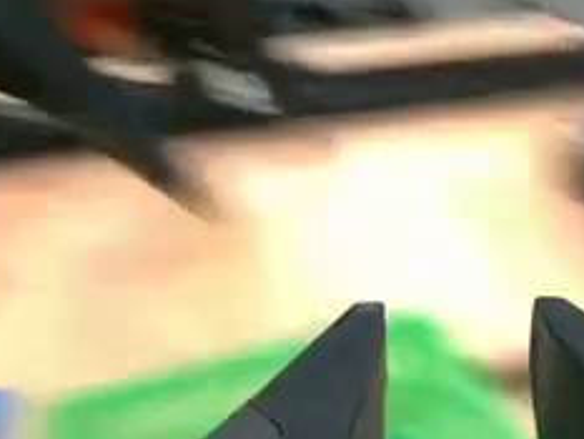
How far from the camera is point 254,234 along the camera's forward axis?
0.503 meters

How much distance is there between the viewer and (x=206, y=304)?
44.6 centimetres

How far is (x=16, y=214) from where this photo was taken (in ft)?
1.800

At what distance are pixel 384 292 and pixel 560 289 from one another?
9.5 centimetres

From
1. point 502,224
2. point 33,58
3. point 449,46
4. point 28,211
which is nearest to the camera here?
point 33,58

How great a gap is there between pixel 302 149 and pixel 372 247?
145mm

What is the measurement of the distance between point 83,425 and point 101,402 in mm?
11

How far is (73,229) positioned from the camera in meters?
0.527

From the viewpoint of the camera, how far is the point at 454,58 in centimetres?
70.0

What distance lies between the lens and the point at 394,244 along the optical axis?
481 mm

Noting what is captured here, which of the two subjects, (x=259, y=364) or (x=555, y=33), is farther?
(x=555, y=33)

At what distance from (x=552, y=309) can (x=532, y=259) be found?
0.372 meters

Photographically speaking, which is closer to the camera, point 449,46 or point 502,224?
point 502,224

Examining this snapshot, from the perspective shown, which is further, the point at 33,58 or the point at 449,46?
the point at 449,46

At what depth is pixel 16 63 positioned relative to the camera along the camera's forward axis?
7.97 inches

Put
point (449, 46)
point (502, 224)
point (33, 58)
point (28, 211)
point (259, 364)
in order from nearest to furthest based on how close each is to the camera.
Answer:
point (33, 58) → point (259, 364) → point (502, 224) → point (28, 211) → point (449, 46)

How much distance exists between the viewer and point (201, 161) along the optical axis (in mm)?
594

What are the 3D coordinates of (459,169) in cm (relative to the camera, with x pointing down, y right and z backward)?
(-3.5, 11.7, -55.5)

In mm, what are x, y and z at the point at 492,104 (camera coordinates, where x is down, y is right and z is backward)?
(-92, 161, -636)

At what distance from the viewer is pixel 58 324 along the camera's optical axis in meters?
0.442

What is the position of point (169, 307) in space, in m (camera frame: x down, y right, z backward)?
(0.047, -0.064, -0.447)

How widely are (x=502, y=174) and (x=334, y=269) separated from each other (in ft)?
0.507

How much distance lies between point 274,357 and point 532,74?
420mm
